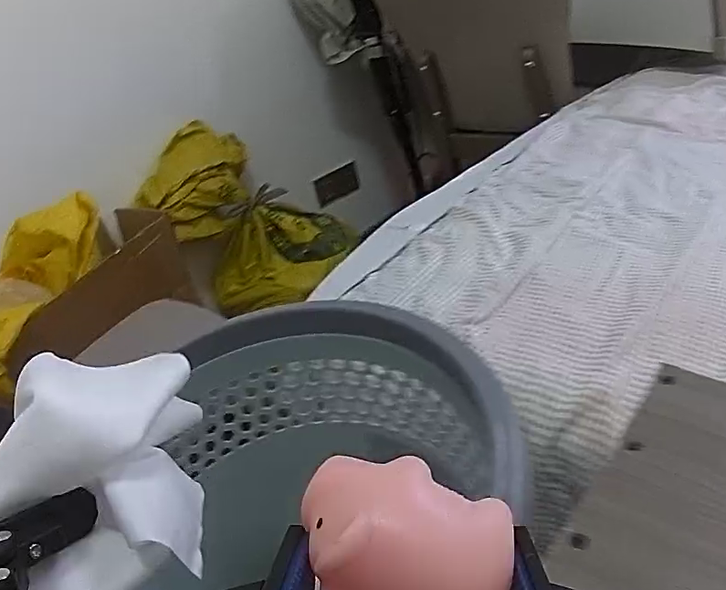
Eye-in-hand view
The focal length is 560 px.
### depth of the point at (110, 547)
17.0 cm.

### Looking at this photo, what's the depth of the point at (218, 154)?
126.2 cm.

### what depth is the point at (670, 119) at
83.7 cm.

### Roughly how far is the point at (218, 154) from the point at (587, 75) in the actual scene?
90.7 cm.

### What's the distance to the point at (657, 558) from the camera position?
17.8 cm.

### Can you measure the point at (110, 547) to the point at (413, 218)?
60.3 cm.

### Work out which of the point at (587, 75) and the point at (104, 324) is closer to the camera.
The point at (104, 324).

